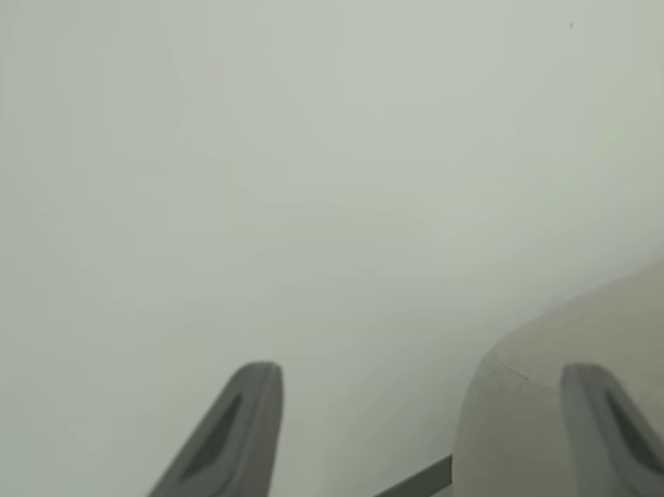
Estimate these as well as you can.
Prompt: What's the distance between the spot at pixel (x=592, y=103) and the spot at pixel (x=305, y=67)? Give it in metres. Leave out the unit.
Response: 0.452

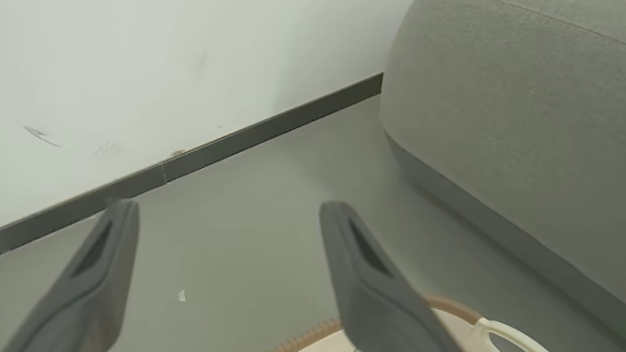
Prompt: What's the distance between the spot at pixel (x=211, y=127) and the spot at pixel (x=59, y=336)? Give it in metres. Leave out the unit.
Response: 0.720

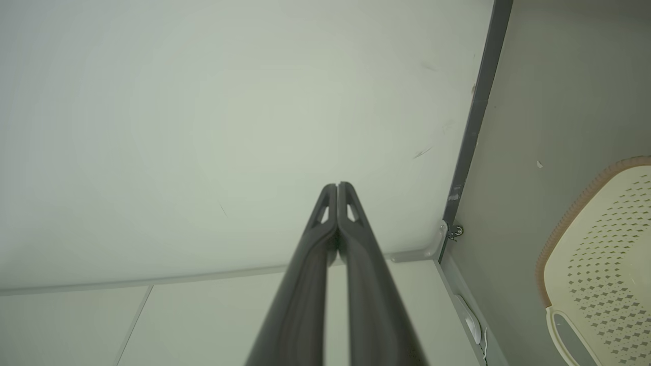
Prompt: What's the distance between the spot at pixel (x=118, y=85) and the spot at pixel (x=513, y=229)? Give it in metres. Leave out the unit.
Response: 1.040

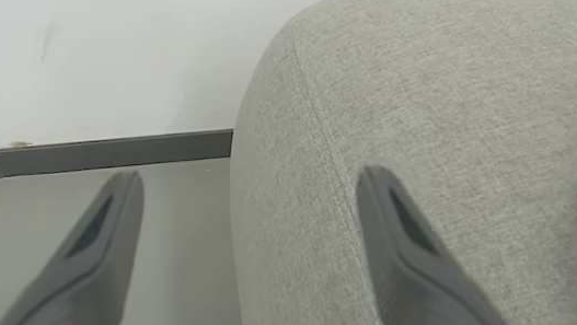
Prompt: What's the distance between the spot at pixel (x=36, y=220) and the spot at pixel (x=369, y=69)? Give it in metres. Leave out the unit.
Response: 0.501

